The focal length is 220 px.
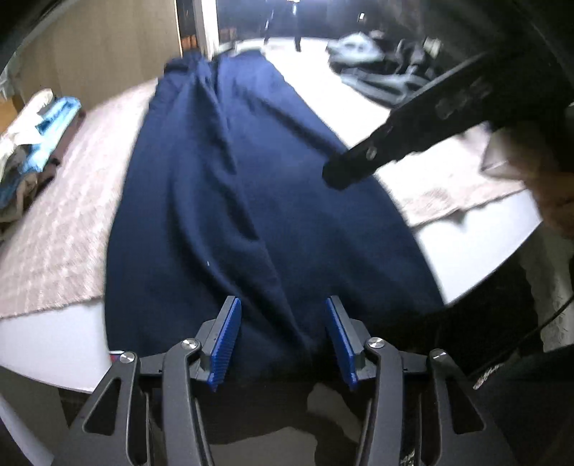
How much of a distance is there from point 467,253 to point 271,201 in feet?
0.609

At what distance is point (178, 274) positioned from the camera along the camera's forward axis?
13.3 centimetres

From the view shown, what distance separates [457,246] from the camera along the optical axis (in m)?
0.158

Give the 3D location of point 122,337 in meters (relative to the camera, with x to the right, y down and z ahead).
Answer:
(-0.110, 0.065, 0.108)

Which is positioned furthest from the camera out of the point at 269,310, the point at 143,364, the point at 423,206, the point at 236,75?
the point at 236,75

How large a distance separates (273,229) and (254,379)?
0.098 m

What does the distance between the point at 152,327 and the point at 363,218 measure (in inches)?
6.61

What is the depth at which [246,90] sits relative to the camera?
242 millimetres

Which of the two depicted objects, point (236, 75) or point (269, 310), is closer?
point (269, 310)

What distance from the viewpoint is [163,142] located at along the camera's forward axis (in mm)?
194

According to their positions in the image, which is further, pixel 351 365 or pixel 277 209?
pixel 277 209

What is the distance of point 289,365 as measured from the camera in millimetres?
112

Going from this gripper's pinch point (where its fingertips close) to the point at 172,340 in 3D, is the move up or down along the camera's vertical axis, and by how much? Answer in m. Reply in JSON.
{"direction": "down", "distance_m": 0.027}

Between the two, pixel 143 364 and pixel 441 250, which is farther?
pixel 441 250

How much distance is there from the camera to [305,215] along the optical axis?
0.515 feet

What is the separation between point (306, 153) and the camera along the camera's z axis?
187 mm

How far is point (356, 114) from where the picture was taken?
0.805ft

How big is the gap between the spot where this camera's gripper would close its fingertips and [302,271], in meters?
0.020

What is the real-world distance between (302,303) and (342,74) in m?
0.389

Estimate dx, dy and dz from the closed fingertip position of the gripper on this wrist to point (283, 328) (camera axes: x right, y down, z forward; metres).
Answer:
(0.000, 0.017, -0.008)

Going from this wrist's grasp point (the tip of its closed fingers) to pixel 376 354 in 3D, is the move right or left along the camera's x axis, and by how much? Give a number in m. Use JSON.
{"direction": "right", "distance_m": 0.034}

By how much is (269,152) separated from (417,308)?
17.4 centimetres

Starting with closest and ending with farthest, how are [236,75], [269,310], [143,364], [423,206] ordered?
1. [143,364]
2. [269,310]
3. [423,206]
4. [236,75]

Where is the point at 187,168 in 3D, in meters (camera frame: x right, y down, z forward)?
(-0.087, -0.065, 0.176)

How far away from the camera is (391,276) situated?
0.138 m

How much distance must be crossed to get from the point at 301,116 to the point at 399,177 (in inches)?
4.79

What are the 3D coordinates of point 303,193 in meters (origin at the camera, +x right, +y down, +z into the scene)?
(0.014, -0.037, 0.167)
